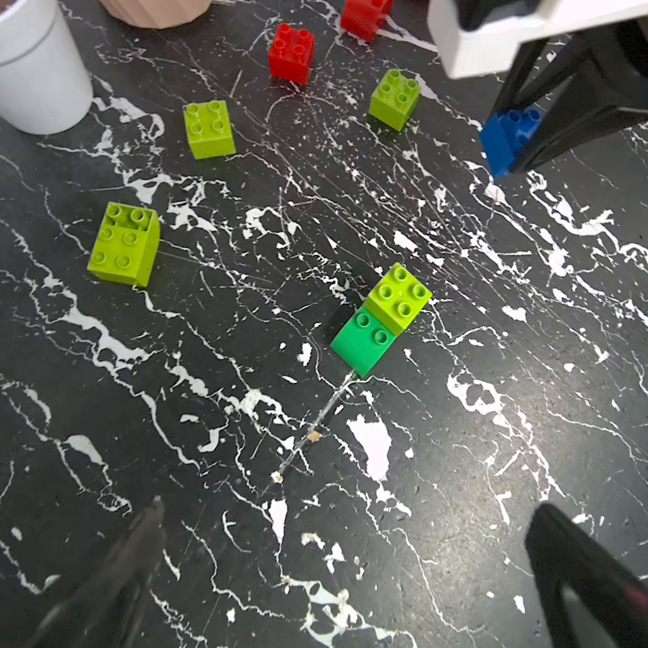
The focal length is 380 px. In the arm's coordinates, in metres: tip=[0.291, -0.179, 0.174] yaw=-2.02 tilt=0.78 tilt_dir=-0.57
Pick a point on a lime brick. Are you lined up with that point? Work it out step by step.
Lime brick: at (398, 296)
Going straight down, the gripper lands at: (320, 472)
Offset right in the image ≈ 0.046 m
Offset up in the image ≈ 0.102 m
Image right, in the arm's axes = (cos(yaw), sin(yaw)) = (cos(-2.02), sin(-2.02)) = (-0.434, -0.901)
Image up, in the arm's axes = (-sin(yaw), cos(yaw)) = (0.901, -0.434)
Move = offset right · image right + offset up · image up = 0.046 · (-0.434, -0.901) + 0.102 · (0.901, -0.434) = (0.072, -0.086) m
Target = tip + move = (0.291, -0.179) + (0.072, -0.086) = (0.363, -0.265) m
Length of the move = √(0.072² + (-0.086)²) = 0.112 m
Lined up (within 0.02 m)? 0.112 ≥ 0.02, so no
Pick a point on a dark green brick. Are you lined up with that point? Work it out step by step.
Dark green brick: at (361, 342)
Going straight down, the gripper lands at: (320, 472)
Offset right in the image ≈ 0.026 m
Offset up in the image ≈ 0.078 m
Image right, in the arm's axes = (cos(yaw), sin(yaw)) = (cos(-2.02), sin(-2.02)) = (-0.434, -0.901)
Image up, in the arm's axes = (-sin(yaw), cos(yaw)) = (0.901, -0.434)
Move = offset right · image right + offset up · image up = 0.026 · (-0.434, -0.901) + 0.078 · (0.901, -0.434) = (0.059, -0.057) m
Target = tip + move = (0.291, -0.179) + (0.059, -0.057) = (0.350, -0.236) m
Length of the move = √(0.059² + (-0.057)²) = 0.082 m
Lined up (within 0.02 m)? 0.082 ≥ 0.02, so no
